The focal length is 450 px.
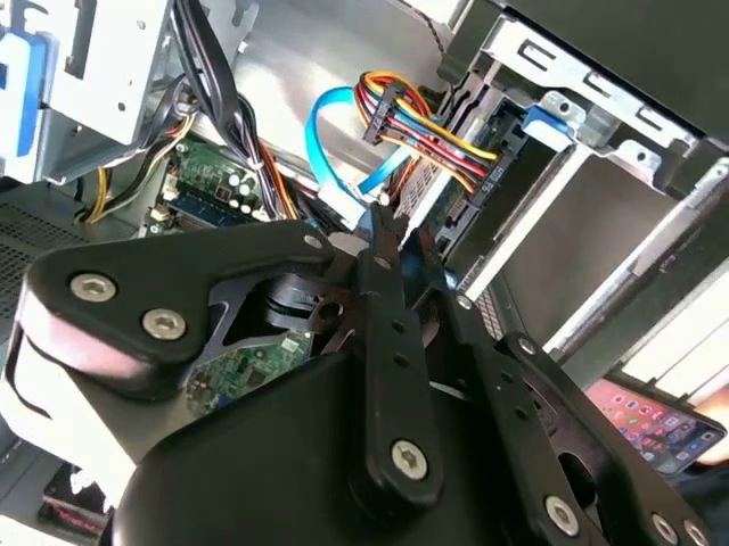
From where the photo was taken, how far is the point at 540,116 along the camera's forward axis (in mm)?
162

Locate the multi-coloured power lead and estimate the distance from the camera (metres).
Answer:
(422, 126), 0.173 metres

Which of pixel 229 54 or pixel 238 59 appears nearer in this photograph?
pixel 229 54

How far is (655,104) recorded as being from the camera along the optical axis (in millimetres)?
148

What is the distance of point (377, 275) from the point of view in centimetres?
11.5

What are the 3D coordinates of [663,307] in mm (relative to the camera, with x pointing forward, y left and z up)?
(178, -120, -15)

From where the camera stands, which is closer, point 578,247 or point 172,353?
point 172,353

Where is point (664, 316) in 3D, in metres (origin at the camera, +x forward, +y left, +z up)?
(0.180, -0.122, -0.019)

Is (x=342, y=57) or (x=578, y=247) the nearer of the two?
(x=578, y=247)

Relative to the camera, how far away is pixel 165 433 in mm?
65

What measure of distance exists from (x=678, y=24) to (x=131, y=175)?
339mm

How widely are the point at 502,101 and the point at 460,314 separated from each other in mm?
97

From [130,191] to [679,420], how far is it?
525mm

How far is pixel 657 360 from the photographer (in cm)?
40.5

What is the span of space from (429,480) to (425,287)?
7.5 cm

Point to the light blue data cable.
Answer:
(313, 138)

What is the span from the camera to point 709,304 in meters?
0.373

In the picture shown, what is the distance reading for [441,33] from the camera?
11.20 inches

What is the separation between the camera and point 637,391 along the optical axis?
414mm
